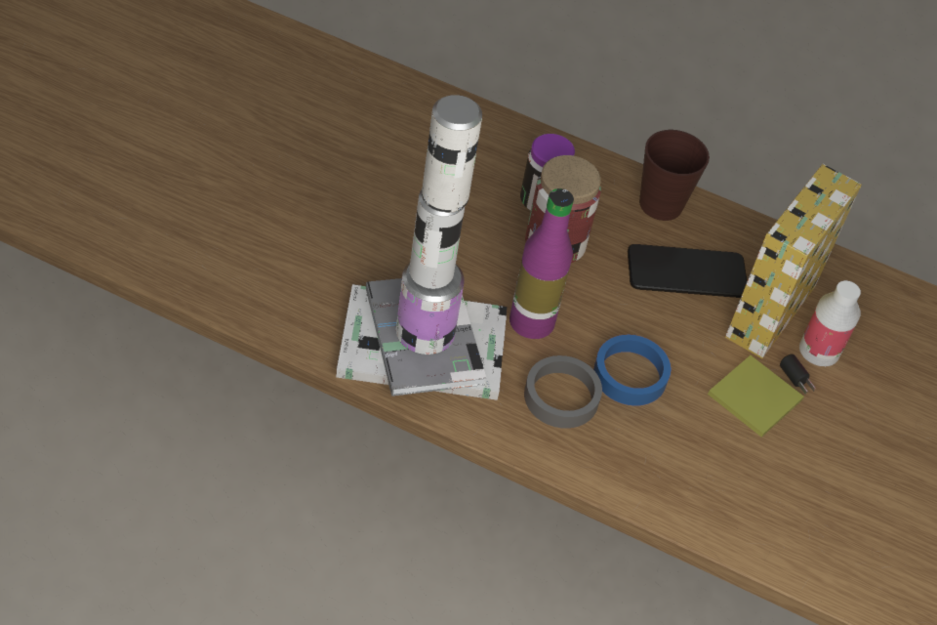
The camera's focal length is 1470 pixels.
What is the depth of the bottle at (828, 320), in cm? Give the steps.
Actual span ≈ 5.3 cm
Opposite edges: (813, 313), (851, 332)
Span in pixels = √((851 − 813)² + (332 − 313)²) = 42 px
Distance = focal length × actual span / span in pixels = 1470 × 5.3 / 42 = 185.5 cm
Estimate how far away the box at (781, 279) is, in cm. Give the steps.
Actual span ≈ 25.6 cm
Opposite edges: (749, 351), (832, 169)
Span in pixels = √((832 − 749)² + (351 − 169)²) = 200 px
Distance = focal length × actual span / span in pixels = 1470 × 25.6 / 200 = 188.2 cm
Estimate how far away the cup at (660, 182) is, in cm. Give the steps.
Actual span ≈ 12.4 cm
Opposite edges: (644, 212), (688, 132)
Span in pixels = √((688 − 644)² + (212 − 132)²) = 91 px
Distance = focal length × actual span / span in pixels = 1470 × 12.4 / 91 = 200.3 cm
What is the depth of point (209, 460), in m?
2.515
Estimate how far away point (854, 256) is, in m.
2.054
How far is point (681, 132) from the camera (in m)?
2.023
